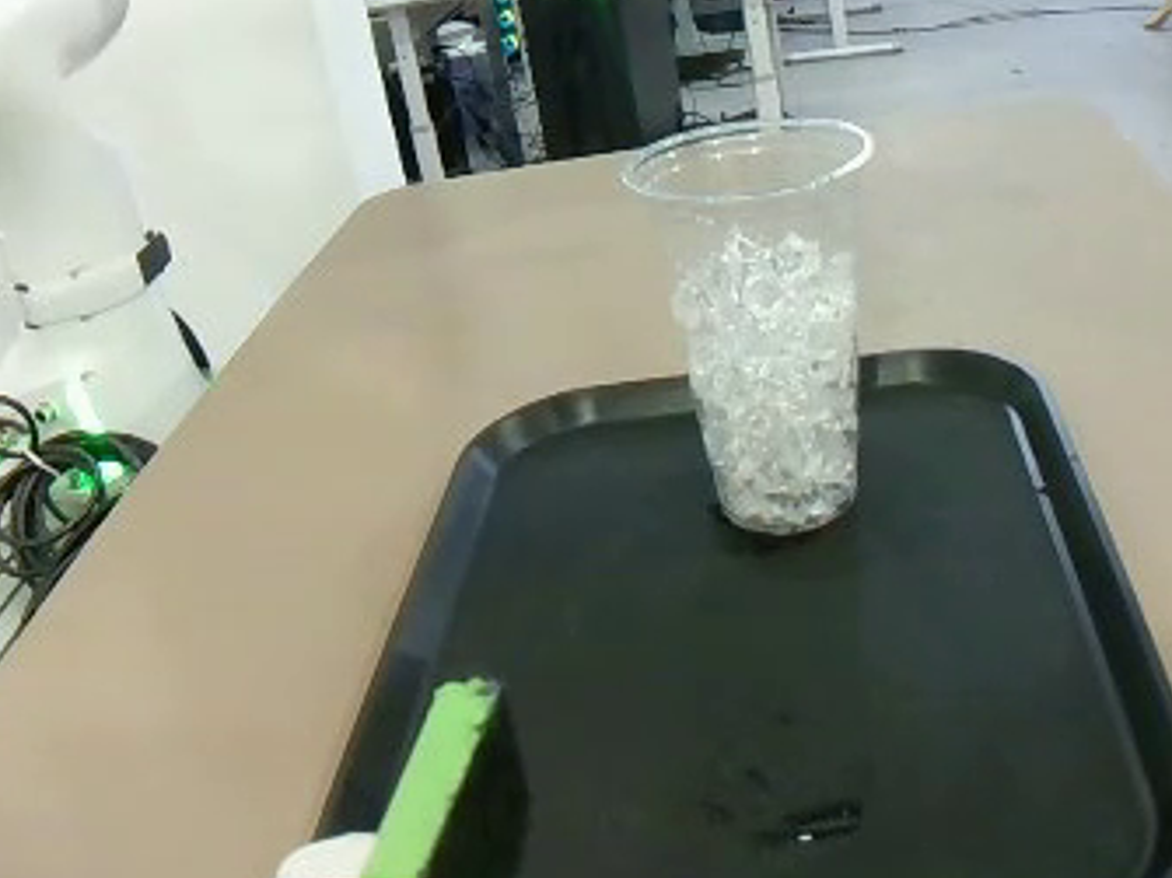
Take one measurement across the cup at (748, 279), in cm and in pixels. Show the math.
Physical span ≈ 15.1 cm
Opposite edges: (748, 124), (748, 529)
Span in pixels = 529 - 124 = 405 px
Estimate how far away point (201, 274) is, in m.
2.005
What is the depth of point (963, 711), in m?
0.368
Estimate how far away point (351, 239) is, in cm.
91.4
